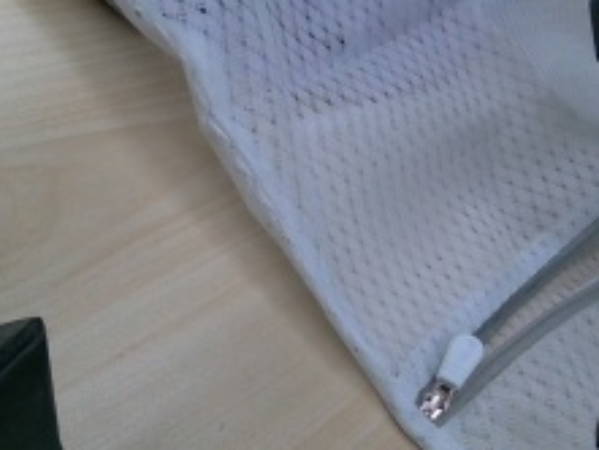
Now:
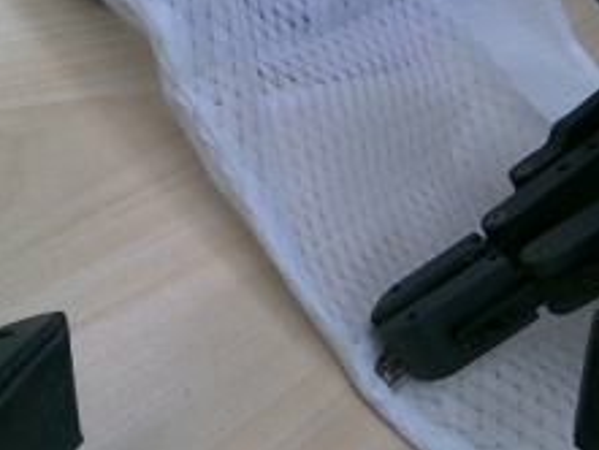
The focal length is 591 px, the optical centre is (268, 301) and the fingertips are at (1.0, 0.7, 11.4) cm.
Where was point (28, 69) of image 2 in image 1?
[66, 100]
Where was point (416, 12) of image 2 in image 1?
[455, 27]
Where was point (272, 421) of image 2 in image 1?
out of view
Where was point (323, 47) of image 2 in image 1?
[360, 68]
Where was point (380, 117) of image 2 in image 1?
[419, 138]
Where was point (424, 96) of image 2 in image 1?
[464, 114]
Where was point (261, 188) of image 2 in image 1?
[299, 216]
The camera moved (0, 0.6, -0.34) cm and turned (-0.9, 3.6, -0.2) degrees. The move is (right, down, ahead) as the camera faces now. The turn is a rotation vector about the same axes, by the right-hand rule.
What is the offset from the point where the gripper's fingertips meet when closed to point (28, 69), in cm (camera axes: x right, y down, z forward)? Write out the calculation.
In image 1: (66, 100)
Lens distortion: small
Without the rotation = (66, 100) rotated by (0.9, -3.6, 0.2) degrees = (23, 84)
Shift in y = 84 - 69 = 15 px
Pixels from centre = 84 - 301 = -217 px
Depth = (focal length * move down - pixels from centre * move ahead) / shift = (591 * 0.6 - (-217) * (-0.34)) / 15 = (354.6 - 73.78) / 15 = 280.82 / 15 = 18.7 cm
Right of the camera = (x - centre x) * depth / focal length = (28 - 268) * 18.7 / 591 = -7.6 cm
Down from the camera = (y - centre y) * depth / focal length = (69 - 301) * 18.7 / 591 = -7.3 cm
From the fingertips = (right, down, depth) - fingertips = (-7.6, -7.3, 18.7) - (1.0, 0.7, 11.4) = (-8.6, -8.0, 7.3) cm
Would closing now pinch that exact spot? no
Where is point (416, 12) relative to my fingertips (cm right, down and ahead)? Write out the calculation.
In image 1: (455, 27)
Lens distortion: small
Without the rotation = (455, 27) rotated by (0.9, -3.6, 0.2) degrees = (417, 21)
Shift in y = 21 - 12 = 9 px, too small to triangulate
Estimated depth ≈ 26.3 cm
Right of the camera = (x - centre x) * depth / focal length = (416 - 268) * 26.3 / 591 = 6.6 cm
Down from the camera = (y - centre y) * depth / focal length = (12 - 301) * 26.3 / 591 = -12.9 cm
From the fingertips = (right, down, depth) - fingertips = (6.6, -12.9, 26.3) - (1.0, 0.7, 11.4) = (5.6, -13.6, 14.9) cm
Would closing now pinch that exact spot? no
